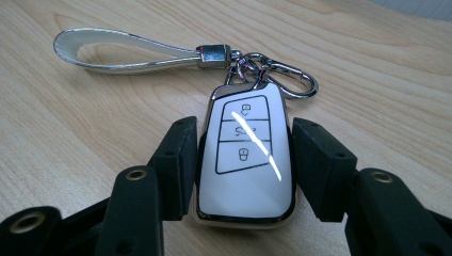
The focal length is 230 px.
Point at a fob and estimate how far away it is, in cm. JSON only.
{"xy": [245, 179], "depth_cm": 7.9}
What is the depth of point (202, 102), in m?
0.125
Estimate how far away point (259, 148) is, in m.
0.085
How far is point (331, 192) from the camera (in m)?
0.070
